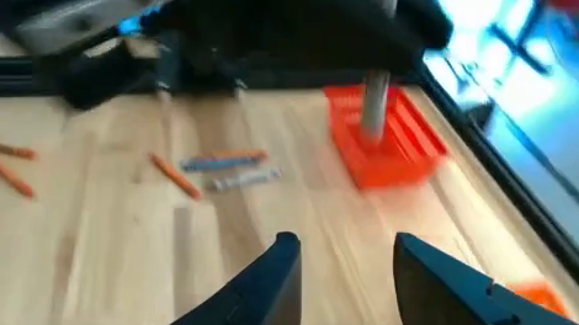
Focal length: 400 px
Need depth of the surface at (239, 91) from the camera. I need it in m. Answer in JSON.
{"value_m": 0.610}
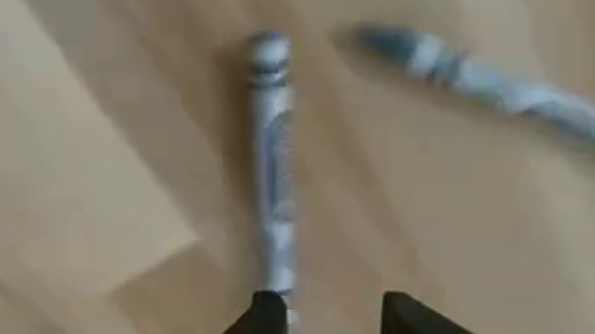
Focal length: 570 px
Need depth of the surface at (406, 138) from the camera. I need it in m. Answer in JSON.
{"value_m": 0.151}
